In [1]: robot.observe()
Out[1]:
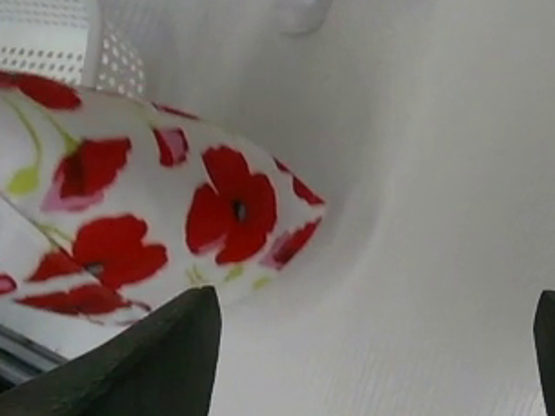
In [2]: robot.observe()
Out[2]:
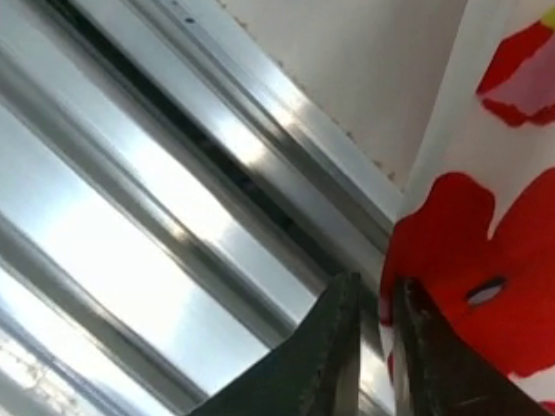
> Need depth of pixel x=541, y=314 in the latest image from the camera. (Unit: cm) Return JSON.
{"result_cm": 17.1}
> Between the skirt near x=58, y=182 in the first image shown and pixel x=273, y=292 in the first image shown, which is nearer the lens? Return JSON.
{"result": "skirt near x=58, y=182 in the first image shown"}
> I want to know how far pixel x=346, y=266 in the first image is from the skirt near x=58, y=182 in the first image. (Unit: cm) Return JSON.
{"result_cm": 23.2}
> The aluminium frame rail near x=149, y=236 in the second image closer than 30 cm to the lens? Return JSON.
{"result": true}
